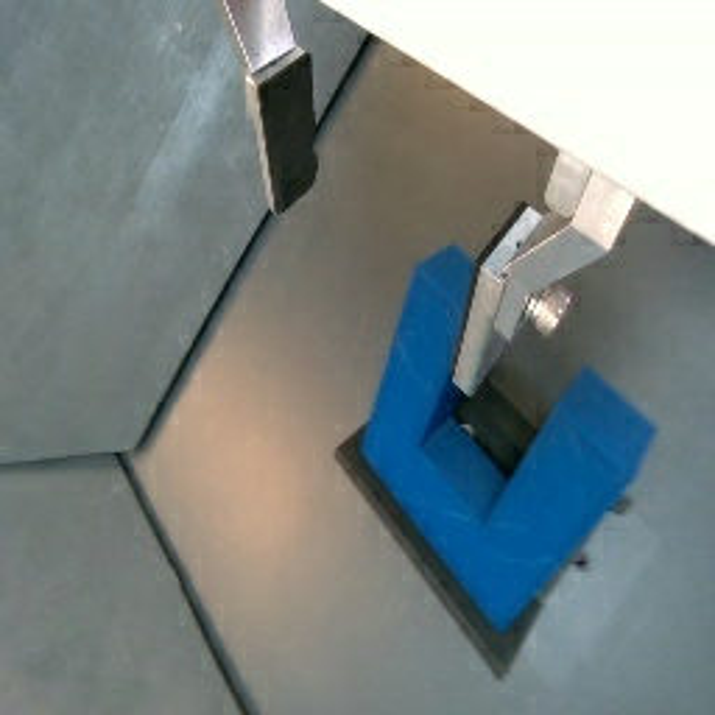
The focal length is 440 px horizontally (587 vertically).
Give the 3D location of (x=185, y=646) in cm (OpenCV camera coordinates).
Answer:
(-11.5, 15.2, 30.2)

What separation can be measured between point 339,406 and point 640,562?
0.181m

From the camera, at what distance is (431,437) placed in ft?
0.731

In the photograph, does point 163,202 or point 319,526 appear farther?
point 163,202

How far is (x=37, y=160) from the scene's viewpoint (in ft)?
0.983

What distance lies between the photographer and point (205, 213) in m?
0.326

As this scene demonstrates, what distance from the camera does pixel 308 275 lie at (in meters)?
0.320

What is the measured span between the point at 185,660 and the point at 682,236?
0.362 metres

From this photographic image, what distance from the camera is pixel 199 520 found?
1.085 feet

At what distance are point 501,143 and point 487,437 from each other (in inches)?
5.51

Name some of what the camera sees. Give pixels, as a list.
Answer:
- blue block (492, 465)

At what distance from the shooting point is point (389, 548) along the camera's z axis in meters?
0.270

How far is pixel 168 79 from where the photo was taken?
0.994 ft

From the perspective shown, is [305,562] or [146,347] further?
[146,347]

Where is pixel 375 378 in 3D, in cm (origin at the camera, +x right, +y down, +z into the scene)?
(1.7, 1.1, 28.9)

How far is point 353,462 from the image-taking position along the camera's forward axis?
0.248 meters

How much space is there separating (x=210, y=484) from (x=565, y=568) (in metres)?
0.242

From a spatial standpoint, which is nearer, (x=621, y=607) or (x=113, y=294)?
(x=621, y=607)
